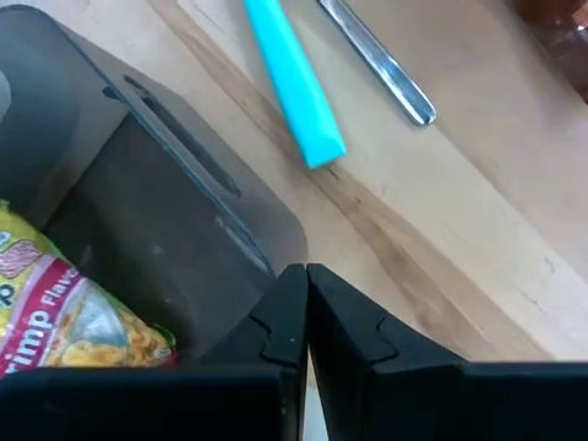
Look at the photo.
- What's the range from the camera to point column 255, row 358?
- The camera is 2.4 inches from point column 255, row 358.
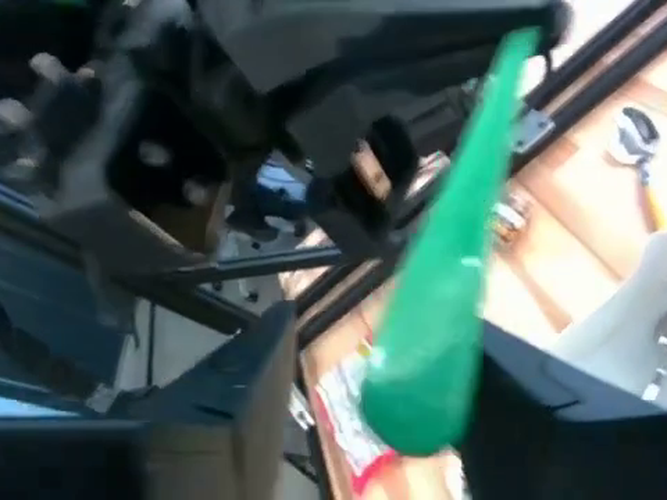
- What's the range from the camera to point column 495, row 240?
- The camera is 20.5 inches from point column 495, row 240.
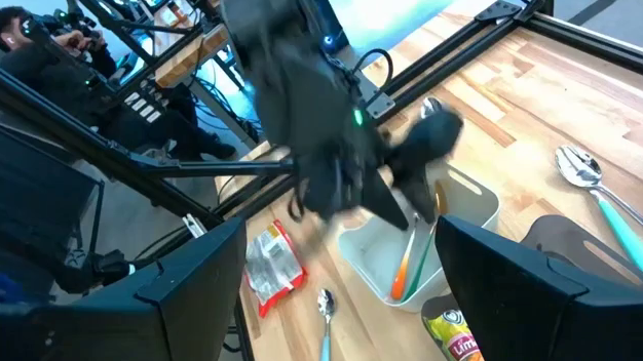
- What's the range from the camera to point column 443, row 320?
- The camera is 14.3 inches from point column 443, row 320.
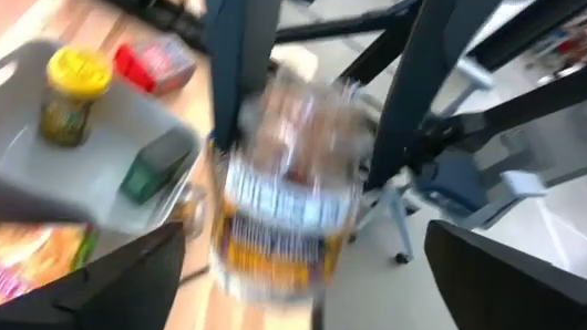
- What's the range from the camera to point column 564, row 300?
- The camera is 2.5 inches from point column 564, row 300.
